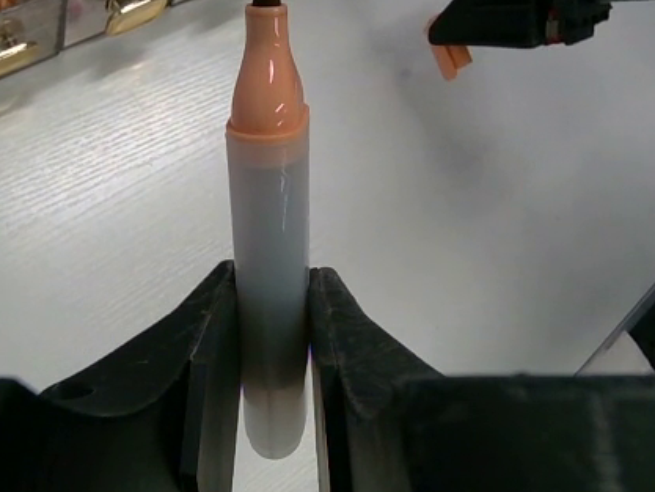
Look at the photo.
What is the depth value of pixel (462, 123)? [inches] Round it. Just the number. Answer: 19
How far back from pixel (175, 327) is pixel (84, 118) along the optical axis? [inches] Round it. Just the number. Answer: 10
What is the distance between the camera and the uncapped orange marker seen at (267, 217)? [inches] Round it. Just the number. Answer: 4
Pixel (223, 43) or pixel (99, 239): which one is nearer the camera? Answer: pixel (99, 239)
